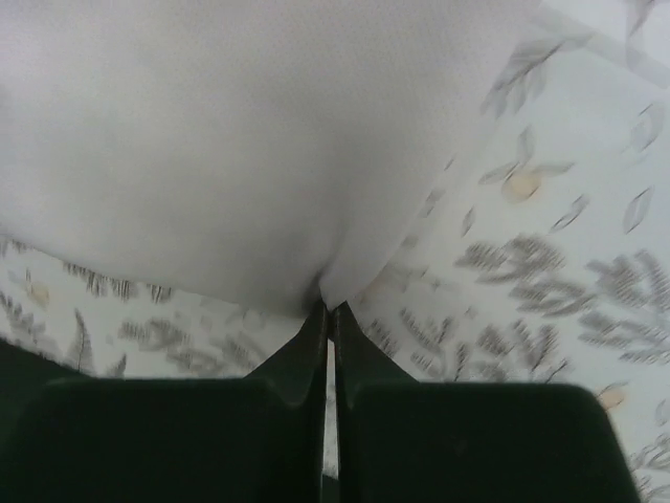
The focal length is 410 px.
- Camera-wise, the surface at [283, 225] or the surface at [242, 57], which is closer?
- The surface at [242, 57]
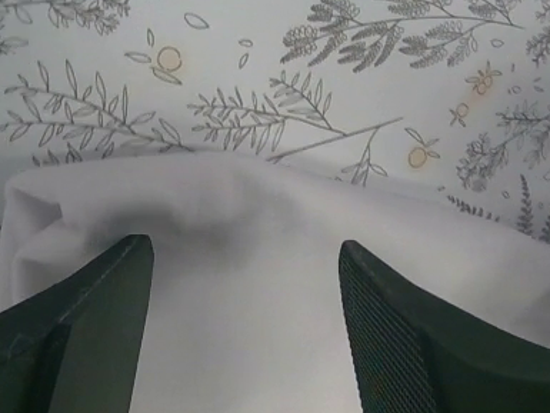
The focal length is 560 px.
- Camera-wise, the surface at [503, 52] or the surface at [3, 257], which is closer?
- The surface at [3, 257]
